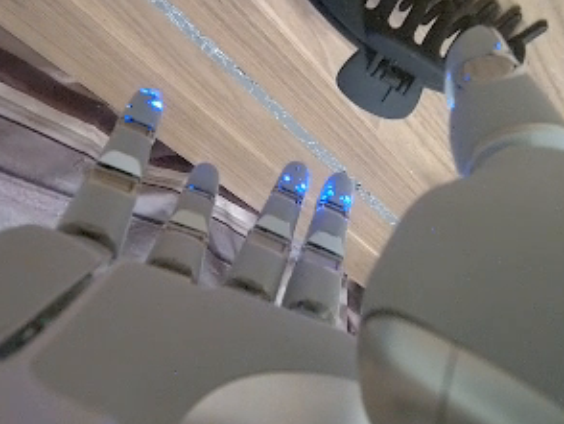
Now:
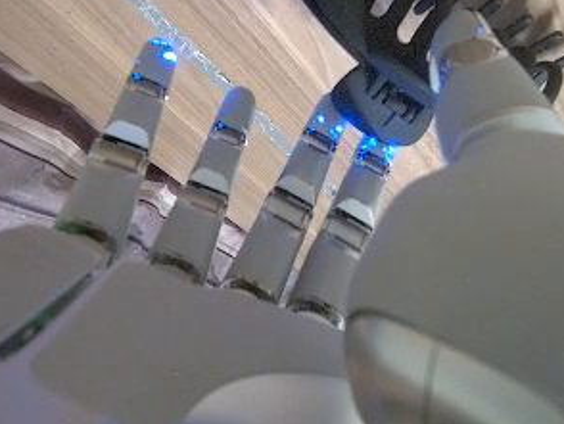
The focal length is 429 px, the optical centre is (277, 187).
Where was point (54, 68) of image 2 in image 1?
[90, 69]
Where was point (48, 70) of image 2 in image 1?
[85, 71]
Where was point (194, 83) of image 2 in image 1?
[213, 77]
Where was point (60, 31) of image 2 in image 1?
[97, 36]
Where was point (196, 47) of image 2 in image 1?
[215, 45]
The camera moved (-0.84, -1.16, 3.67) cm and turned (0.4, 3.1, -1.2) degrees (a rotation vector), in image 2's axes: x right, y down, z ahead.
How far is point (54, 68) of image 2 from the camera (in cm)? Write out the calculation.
Same point in image 1: (90, 69)
Lens distortion: small, but non-square pixels can throw off triangulation
Depth by eye ~ 40.2 cm
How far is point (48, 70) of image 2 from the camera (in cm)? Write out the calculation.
Same point in image 1: (85, 71)
Lens distortion: small, but non-square pixels can throw off triangulation
Depth by eye ~ 41.1 cm
